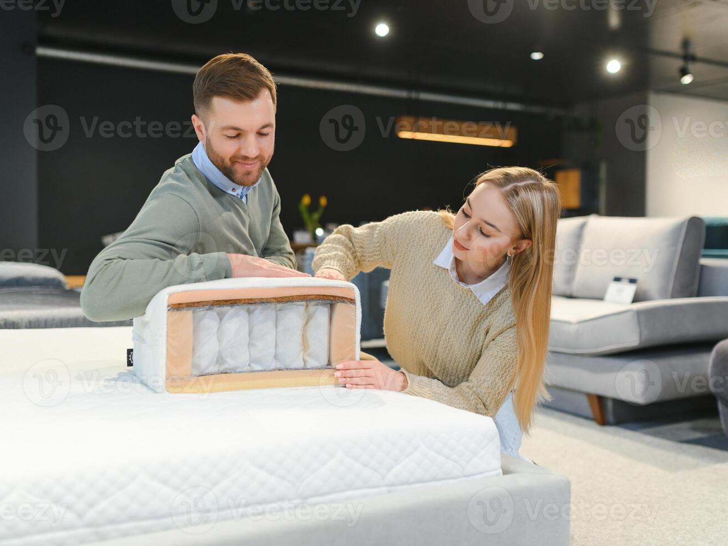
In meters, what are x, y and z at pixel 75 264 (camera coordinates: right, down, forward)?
(-3.29, -0.09, 7.68)

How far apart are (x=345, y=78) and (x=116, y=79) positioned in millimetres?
2947

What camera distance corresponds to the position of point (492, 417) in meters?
1.47

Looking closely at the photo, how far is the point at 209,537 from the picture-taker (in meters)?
0.89

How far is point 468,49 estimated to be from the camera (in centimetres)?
752

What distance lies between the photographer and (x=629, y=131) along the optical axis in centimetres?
1028

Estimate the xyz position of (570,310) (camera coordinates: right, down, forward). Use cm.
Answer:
(111, 20, 355)

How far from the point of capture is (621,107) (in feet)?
32.6

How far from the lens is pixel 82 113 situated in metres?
7.66

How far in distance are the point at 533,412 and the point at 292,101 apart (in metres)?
8.01

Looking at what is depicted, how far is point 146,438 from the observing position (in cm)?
95

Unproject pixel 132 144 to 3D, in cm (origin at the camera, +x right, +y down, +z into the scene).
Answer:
(-273, -152, 793)

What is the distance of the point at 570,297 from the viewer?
4.12 m

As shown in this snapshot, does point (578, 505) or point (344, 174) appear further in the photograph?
point (344, 174)

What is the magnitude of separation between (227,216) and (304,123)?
794cm

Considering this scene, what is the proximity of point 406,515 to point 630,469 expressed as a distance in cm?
195

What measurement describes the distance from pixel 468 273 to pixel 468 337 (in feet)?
0.54

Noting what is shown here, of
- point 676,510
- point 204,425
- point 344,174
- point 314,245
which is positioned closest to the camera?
point 204,425

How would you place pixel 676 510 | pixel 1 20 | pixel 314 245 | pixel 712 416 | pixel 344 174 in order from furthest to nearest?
pixel 344 174
pixel 314 245
pixel 1 20
pixel 712 416
pixel 676 510

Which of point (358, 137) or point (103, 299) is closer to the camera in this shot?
point (103, 299)

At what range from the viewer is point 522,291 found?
146 cm

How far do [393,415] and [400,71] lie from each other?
8.22m

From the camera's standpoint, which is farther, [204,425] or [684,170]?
[684,170]
